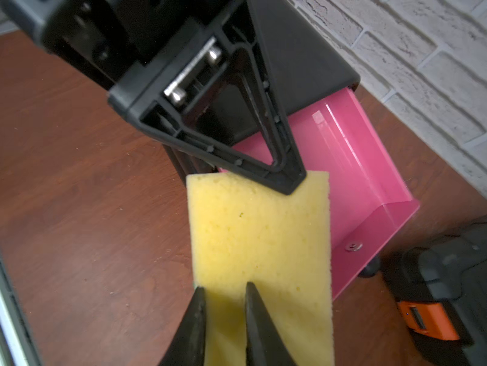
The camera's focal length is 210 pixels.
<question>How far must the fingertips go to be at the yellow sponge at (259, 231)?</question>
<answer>32 mm.</answer>
